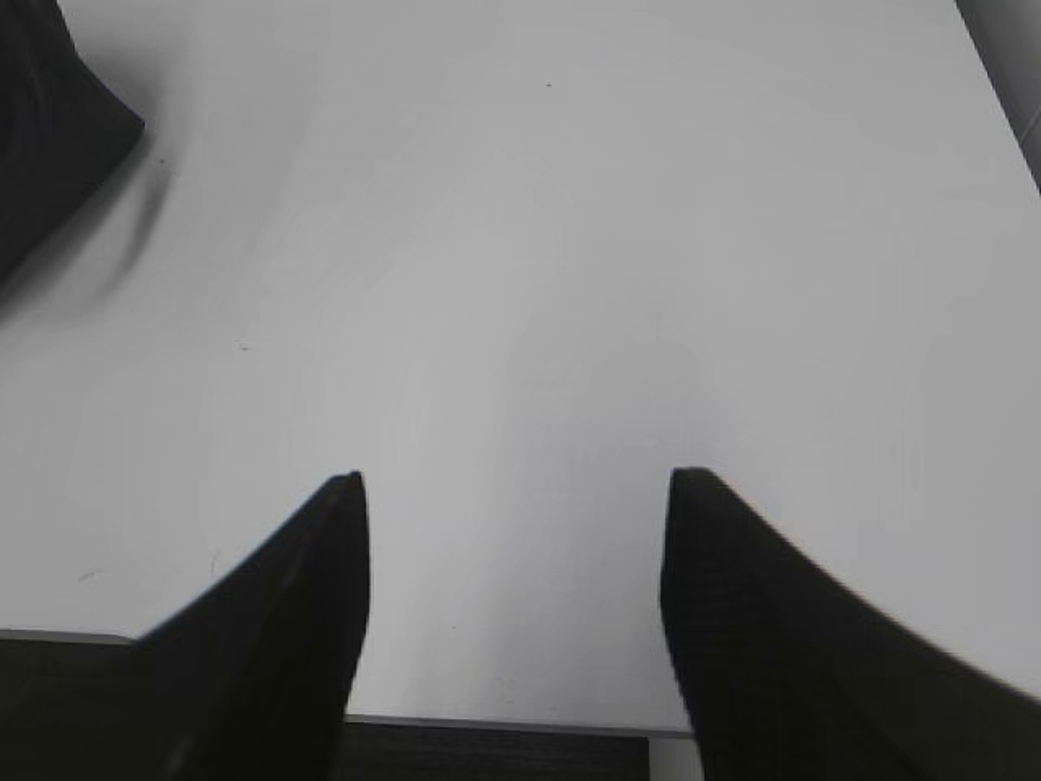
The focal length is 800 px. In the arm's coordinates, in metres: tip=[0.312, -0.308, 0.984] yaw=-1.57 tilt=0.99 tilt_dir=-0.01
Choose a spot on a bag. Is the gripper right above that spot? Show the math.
Bag: at (57, 137)
Where the gripper would land: (499, 737)
Offset right in the picture ≈ -0.224 m
Offset up in the picture ≈ 0.275 m
Picture right, in the arm's axes = (cos(yaw), sin(yaw)) = (cos(-1.57), sin(-1.57)) = (0.001, -1.000)
Picture up, in the arm's axes = (-sin(yaw), cos(yaw)) = (1.000, 0.001)
Move = offset right × picture right + offset up × picture up = -0.224 × (0.001, -1.000) + 0.275 × (1.000, 0.001) = (0.275, 0.224) m
Goal = tip + move = (0.312, -0.308) + (0.275, 0.224) = (0.587, -0.084) m
Distance to move = √(0.275² + 0.224²) = 0.355 m
Lined up (within 0.02 m)? 0.355 ≥ 0.02, so no
